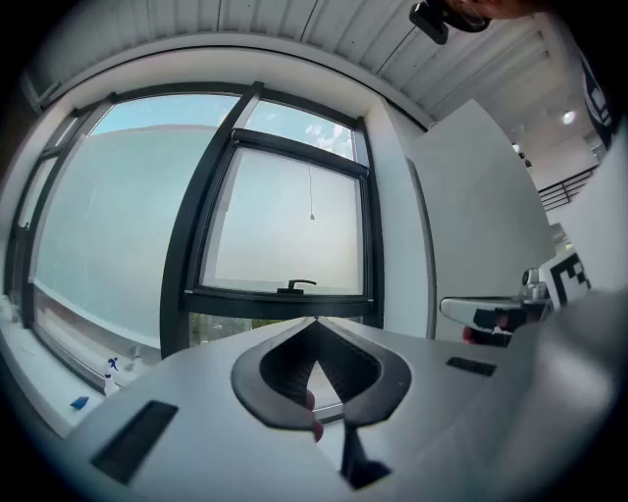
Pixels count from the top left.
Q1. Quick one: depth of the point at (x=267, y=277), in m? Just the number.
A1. 0.640

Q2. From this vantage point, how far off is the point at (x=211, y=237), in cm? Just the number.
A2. 58.1

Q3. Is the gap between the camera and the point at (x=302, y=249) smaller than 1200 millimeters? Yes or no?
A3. yes

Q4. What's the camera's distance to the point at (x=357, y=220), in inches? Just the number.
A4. 35.1

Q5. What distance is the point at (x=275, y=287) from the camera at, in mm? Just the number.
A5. 642

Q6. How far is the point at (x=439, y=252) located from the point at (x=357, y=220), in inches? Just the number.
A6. 20.1

